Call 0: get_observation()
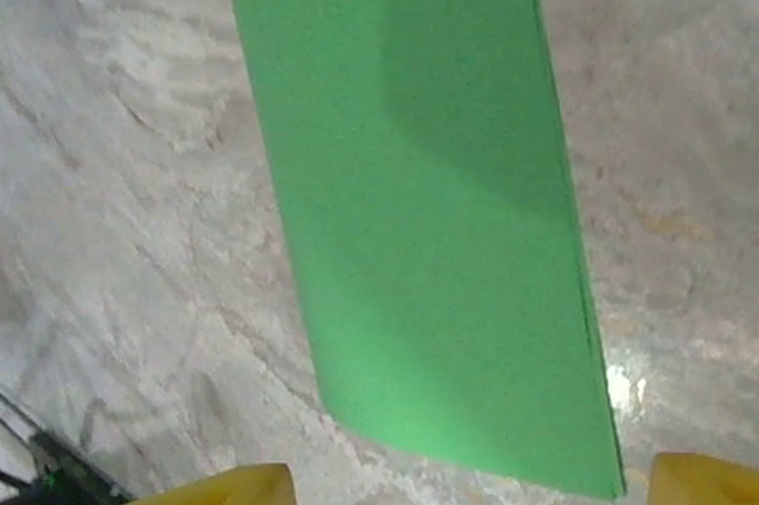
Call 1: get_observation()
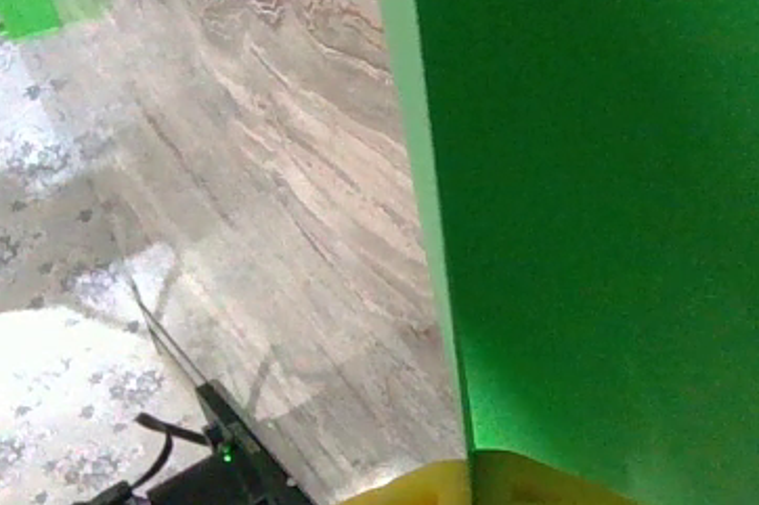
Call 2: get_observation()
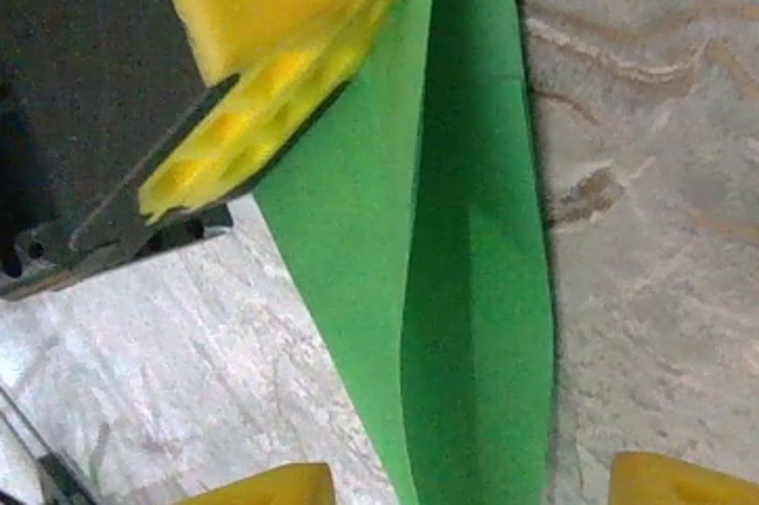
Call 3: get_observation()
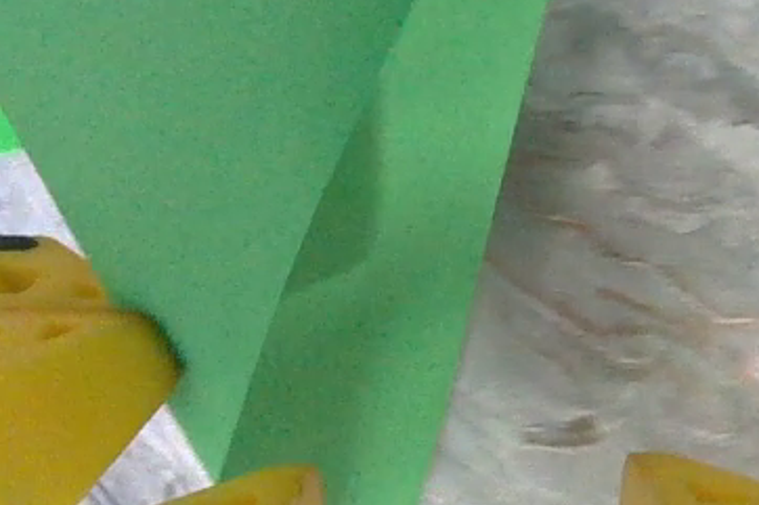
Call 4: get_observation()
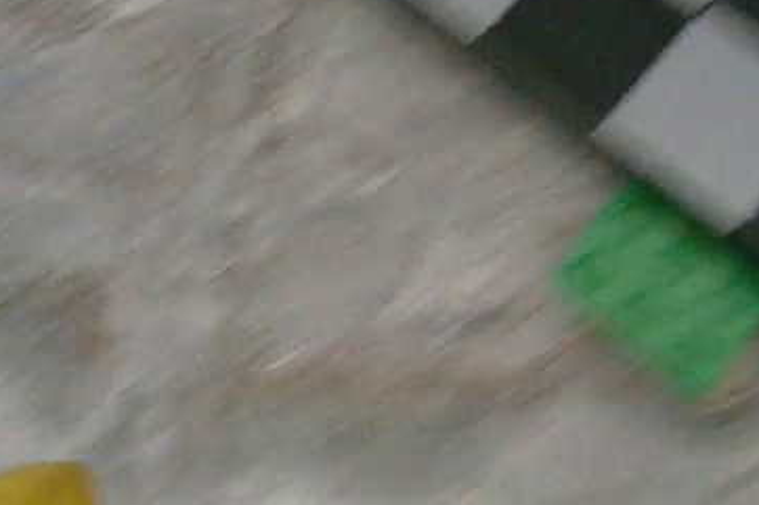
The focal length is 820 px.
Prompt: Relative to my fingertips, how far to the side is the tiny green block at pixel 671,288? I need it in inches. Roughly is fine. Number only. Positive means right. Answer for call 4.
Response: +2

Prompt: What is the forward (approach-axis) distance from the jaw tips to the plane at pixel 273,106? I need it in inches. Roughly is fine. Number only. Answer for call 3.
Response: 1

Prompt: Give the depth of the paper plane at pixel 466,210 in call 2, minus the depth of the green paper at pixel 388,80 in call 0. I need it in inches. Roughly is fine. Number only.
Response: -1

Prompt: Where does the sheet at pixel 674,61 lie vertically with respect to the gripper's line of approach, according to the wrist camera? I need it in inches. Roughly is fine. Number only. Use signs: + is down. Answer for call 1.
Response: -2

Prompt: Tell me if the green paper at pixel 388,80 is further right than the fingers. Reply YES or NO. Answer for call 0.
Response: NO.

